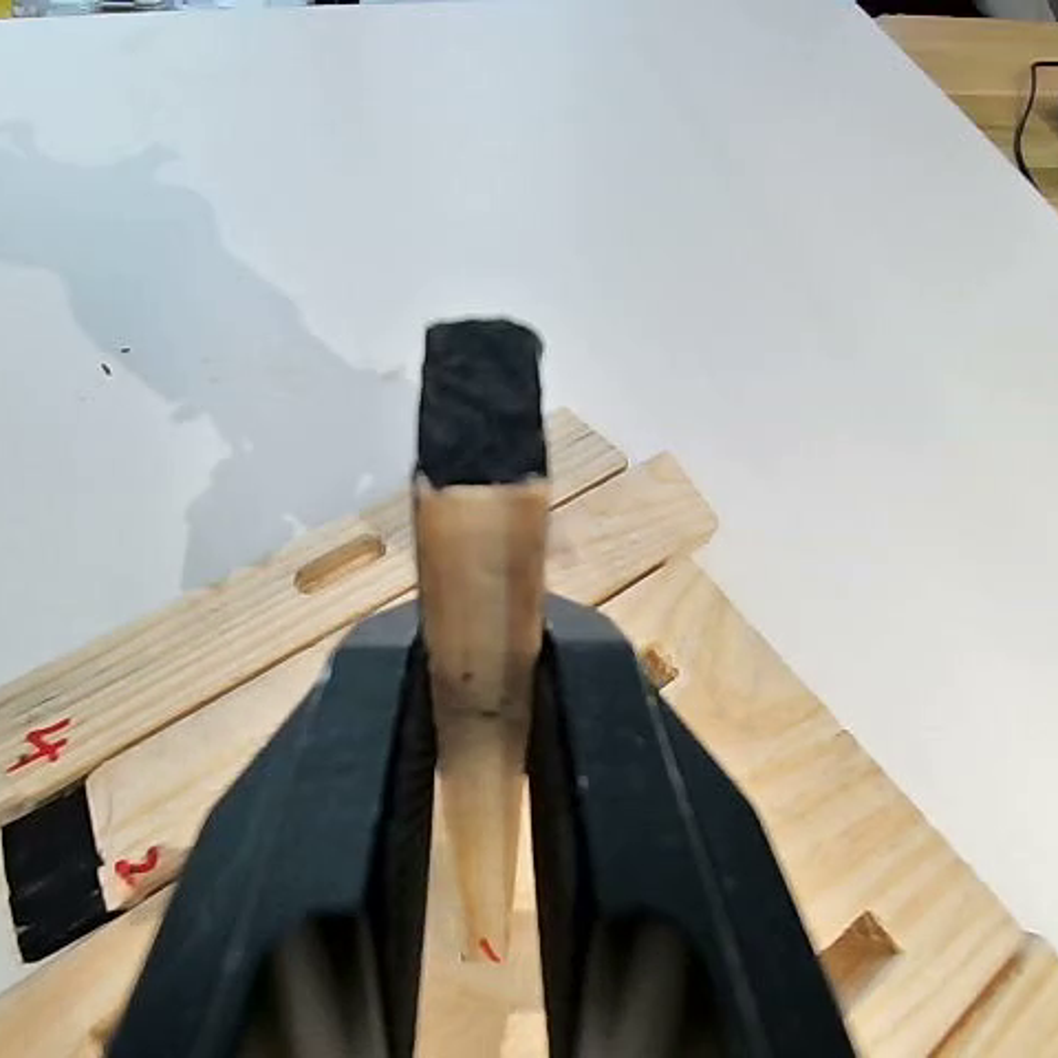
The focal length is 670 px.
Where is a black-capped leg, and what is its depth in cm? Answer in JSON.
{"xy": [483, 519], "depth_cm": 6.7}
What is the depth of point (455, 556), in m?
0.070
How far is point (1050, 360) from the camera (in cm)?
31.9
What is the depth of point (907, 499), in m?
0.272
